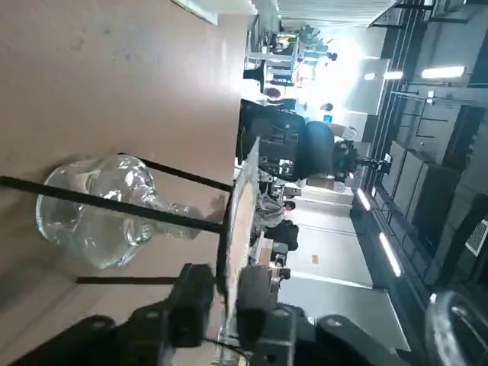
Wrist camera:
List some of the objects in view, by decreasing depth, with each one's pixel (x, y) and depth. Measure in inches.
black office chair: [310, 146], 70.5 in
clear glass flask: [104, 238], 7.3 in

